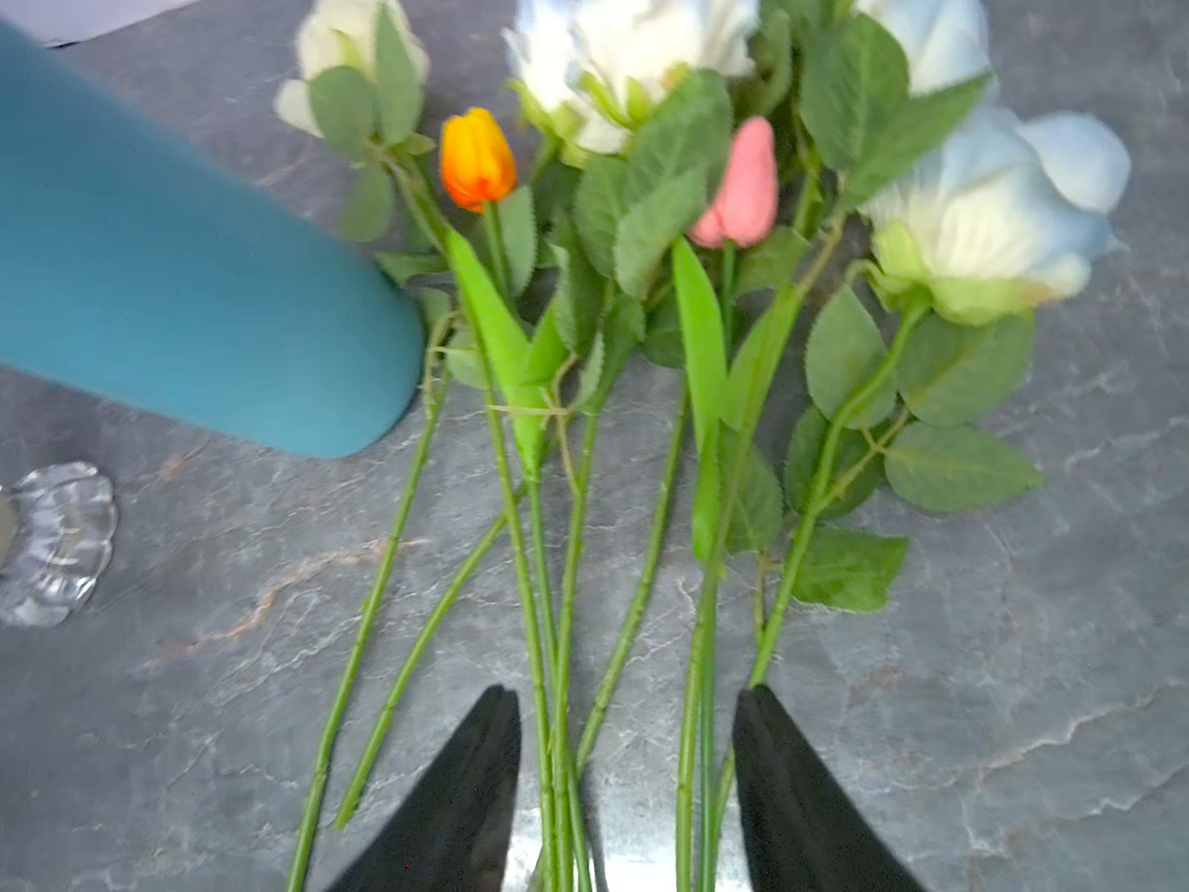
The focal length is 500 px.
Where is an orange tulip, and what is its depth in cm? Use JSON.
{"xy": [477, 159], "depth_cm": 23.0}
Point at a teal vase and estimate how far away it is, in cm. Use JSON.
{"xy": [100, 264], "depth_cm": 13.9}
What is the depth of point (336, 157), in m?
0.321
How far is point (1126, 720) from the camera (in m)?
0.169
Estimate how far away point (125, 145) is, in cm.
13.9
